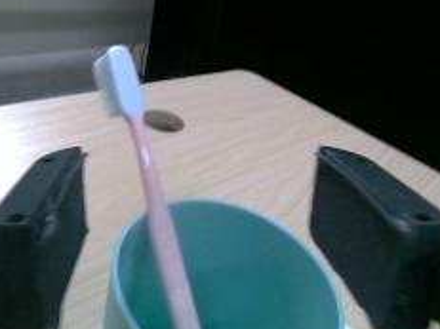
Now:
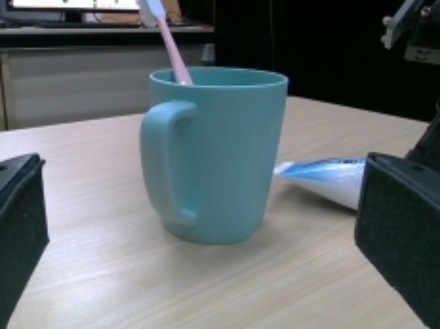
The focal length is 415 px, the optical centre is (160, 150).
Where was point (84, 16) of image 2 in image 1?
out of view
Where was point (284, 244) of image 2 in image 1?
out of view
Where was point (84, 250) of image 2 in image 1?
out of view
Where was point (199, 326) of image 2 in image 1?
out of view
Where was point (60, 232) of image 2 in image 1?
out of view
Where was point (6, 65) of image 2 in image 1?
out of view
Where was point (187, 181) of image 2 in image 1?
out of view
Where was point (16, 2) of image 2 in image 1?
out of view
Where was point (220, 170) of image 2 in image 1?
out of view
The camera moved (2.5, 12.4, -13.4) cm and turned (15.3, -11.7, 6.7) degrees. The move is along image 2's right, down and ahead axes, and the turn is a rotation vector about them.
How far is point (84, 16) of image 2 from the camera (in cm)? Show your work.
Match in image 1: out of view, so can't triangulate
Depth: about 183.0 cm
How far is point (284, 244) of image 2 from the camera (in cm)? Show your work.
Match in image 1: out of view, so can't triangulate
Depth: about 26.1 cm
